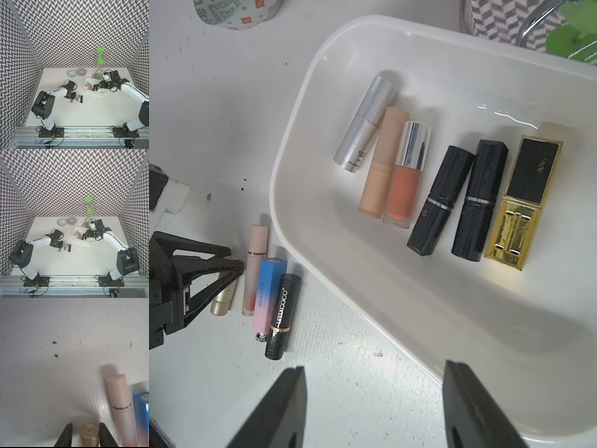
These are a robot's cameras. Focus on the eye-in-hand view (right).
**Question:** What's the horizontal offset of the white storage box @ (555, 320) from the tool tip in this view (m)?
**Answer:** 0.119 meters right

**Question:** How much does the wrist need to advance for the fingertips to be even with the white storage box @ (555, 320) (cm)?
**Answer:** 7.7 centimeters

